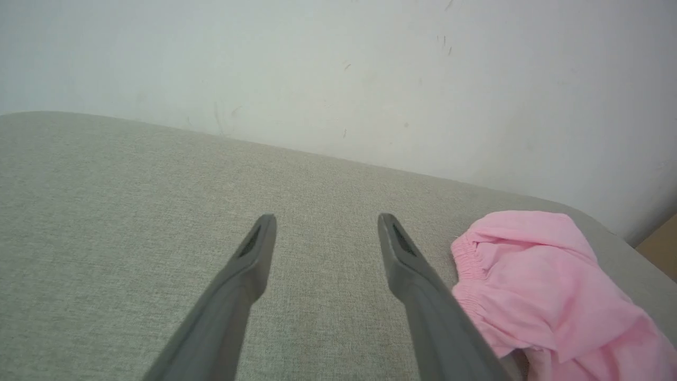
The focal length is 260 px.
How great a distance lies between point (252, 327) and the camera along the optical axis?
0.169 metres

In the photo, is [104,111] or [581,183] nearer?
[104,111]

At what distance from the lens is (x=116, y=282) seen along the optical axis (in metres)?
0.169

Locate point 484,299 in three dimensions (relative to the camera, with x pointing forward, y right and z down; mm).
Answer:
(191, 108, 73)

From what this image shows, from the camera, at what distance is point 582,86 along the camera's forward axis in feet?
1.709

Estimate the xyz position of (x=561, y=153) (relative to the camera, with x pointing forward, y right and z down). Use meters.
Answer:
(0.611, 0.538, -0.118)

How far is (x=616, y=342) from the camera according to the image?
6.85 inches

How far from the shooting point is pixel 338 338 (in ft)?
0.583

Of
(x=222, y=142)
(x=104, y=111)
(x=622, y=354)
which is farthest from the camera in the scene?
(x=104, y=111)

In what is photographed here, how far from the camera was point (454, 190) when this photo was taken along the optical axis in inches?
16.51

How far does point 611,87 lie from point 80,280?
0.891 meters

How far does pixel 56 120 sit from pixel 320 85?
15.91 inches

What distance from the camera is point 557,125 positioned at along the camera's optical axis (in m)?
0.569

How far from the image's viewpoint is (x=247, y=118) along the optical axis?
20.88 inches

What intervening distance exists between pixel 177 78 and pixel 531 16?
65.8 centimetres

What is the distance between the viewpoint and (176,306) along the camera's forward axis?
16.8 cm

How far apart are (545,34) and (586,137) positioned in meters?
0.288

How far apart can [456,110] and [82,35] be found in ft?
2.346

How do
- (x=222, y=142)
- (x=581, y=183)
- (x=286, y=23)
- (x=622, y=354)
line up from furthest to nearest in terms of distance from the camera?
1. (x=581, y=183)
2. (x=286, y=23)
3. (x=222, y=142)
4. (x=622, y=354)

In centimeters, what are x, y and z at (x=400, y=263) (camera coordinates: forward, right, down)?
(8.2, 1.9, 1.9)

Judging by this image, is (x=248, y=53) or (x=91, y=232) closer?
(x=91, y=232)

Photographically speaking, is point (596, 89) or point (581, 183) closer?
point (596, 89)

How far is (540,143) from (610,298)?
0.530 metres
